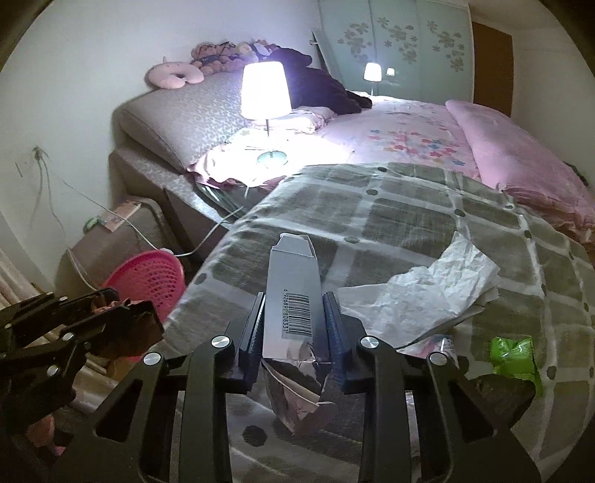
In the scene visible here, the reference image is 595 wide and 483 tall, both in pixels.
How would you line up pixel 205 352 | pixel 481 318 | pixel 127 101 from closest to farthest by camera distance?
pixel 205 352, pixel 481 318, pixel 127 101

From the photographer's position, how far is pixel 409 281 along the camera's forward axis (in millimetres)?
165

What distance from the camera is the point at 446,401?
0.144ft

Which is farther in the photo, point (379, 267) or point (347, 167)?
point (347, 167)

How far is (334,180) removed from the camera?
1.052 feet

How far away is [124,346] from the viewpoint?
109 millimetres

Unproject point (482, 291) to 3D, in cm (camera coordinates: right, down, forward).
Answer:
(12.6, 3.1, 11.4)

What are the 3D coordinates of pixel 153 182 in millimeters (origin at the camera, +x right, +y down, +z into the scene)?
(-585, -255, 782)

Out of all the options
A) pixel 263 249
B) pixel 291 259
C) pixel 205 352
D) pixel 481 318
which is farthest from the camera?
pixel 263 249

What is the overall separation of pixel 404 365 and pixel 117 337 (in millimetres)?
157

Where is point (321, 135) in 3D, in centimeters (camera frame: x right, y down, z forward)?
(11.2, -47.5, 91.8)

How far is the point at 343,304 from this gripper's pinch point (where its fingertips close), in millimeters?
64

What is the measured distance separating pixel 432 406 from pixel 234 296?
0.594ft

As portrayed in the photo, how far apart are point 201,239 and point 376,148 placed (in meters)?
0.777

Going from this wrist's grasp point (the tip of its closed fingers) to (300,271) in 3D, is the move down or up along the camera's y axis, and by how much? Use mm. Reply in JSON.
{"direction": "up", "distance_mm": 23}

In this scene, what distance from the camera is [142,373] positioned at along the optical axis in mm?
56

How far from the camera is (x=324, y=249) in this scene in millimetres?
227

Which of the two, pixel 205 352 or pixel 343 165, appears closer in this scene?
pixel 205 352

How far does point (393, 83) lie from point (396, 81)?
0.059 metres

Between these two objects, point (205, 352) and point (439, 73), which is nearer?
point (205, 352)

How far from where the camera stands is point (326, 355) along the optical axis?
0.289 ft

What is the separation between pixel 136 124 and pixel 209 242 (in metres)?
0.661

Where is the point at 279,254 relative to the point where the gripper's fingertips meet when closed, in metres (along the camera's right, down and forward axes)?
(-0.011, -0.031, 0.000)

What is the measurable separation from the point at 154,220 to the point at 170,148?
1.006 feet

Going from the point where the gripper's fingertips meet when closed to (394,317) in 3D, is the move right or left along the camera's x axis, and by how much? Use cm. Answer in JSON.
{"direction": "right", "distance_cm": 7.4}

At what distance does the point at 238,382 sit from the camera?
65 mm

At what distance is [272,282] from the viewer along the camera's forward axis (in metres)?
0.116
